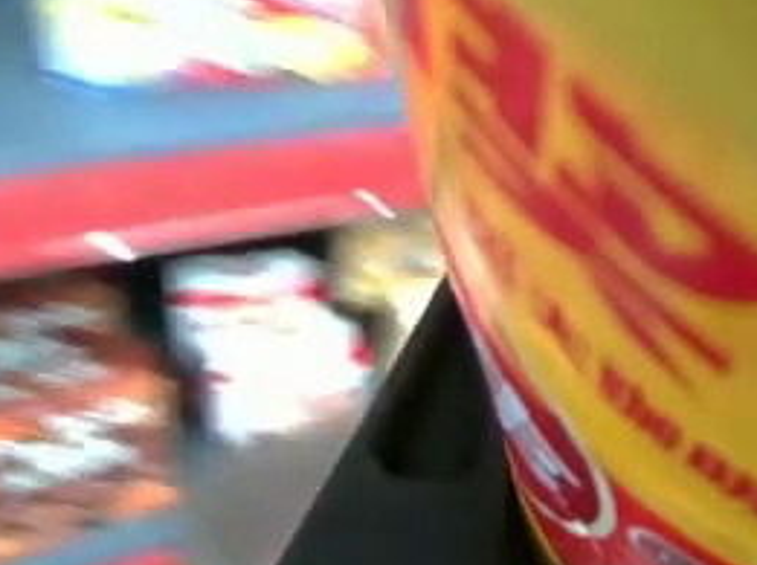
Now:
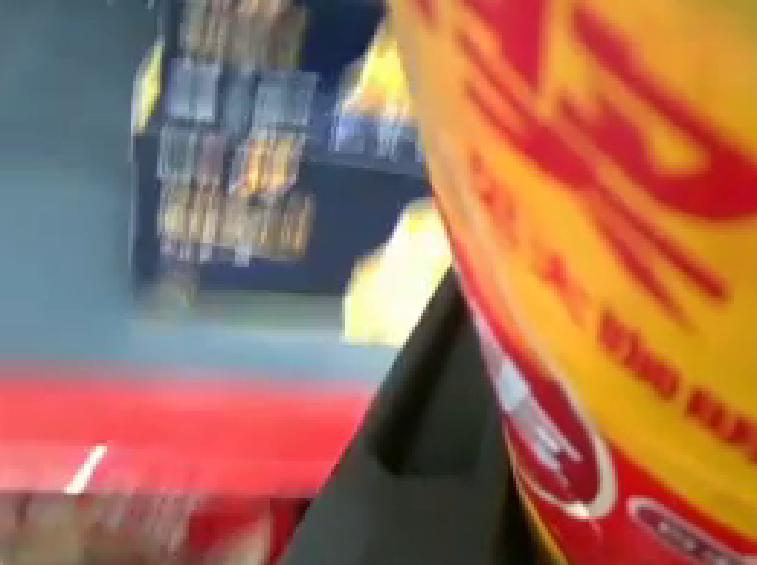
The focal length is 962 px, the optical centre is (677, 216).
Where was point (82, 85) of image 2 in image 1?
out of view
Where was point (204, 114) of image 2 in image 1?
out of view
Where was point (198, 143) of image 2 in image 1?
out of view
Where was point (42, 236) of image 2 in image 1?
out of view
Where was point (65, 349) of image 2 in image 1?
out of view
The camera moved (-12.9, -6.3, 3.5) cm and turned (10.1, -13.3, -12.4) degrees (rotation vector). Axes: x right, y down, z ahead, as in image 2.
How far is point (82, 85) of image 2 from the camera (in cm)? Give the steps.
Same point in image 1: out of view, so can't triangulate
Depth: about 48.7 cm
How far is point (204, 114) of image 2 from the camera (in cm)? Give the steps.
Same point in image 1: out of view, so can't triangulate
Depth: about 35.2 cm
